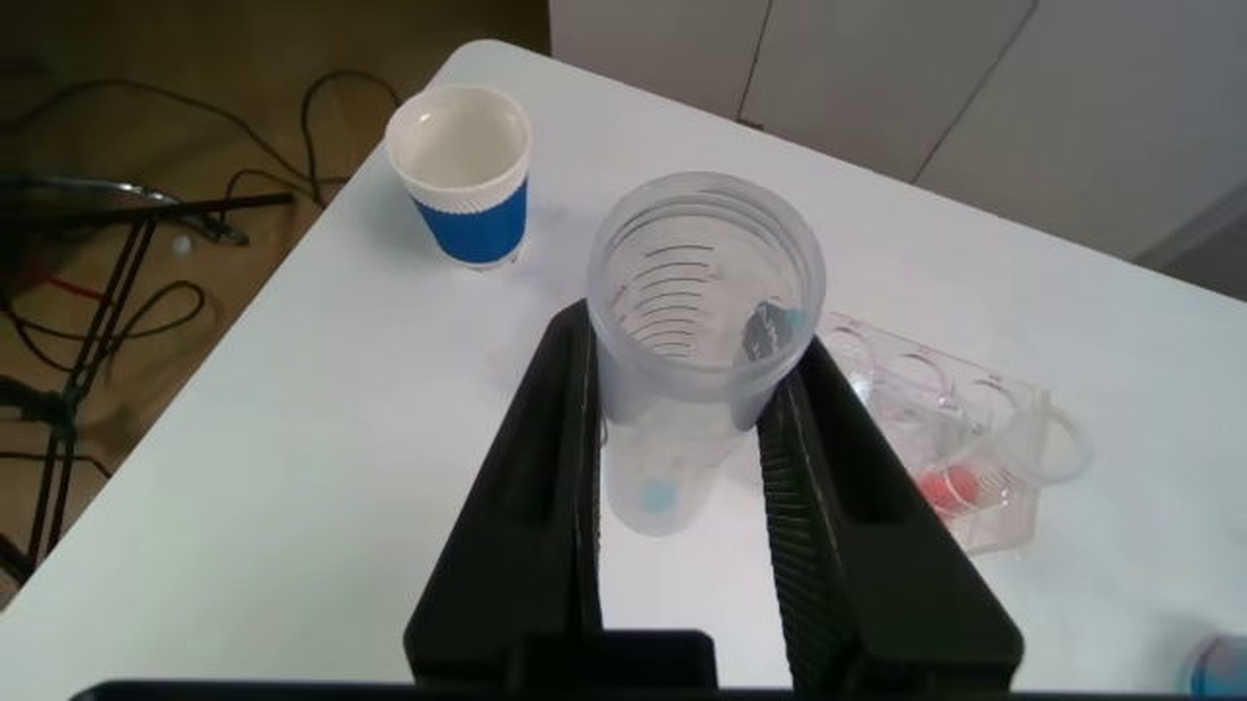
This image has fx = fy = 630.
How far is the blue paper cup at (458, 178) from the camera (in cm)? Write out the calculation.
Physical span: about 10.1 cm
Edges: (458, 86), (458, 261)
Span in the image = 261 - 86 = 175 px
Distance = focal length * physical span / span in the image = 630 * 10.1 / 175 = 36.4 cm
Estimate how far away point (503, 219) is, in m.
0.36
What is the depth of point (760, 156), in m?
0.46
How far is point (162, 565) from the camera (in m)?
0.33
